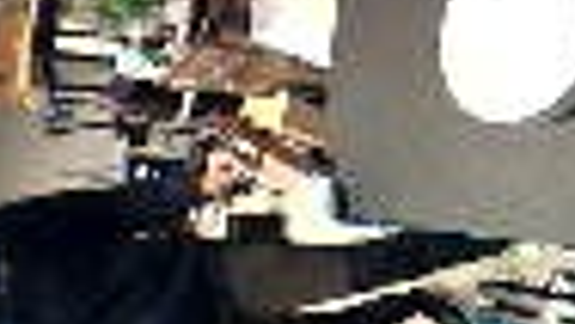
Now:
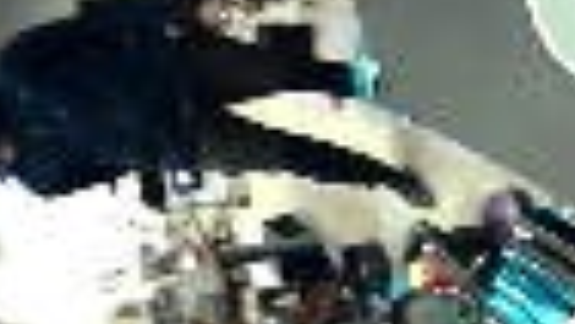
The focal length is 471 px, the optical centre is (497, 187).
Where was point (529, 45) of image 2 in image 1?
[456, 128]
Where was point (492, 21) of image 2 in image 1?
[428, 121]
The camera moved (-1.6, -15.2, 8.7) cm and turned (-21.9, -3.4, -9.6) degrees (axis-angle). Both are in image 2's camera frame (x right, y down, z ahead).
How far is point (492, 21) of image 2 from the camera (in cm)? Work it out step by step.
Match in image 1: (428, 121)
Lens distortion: too large to triangulate
Depth by eye ≈ 43.1 cm
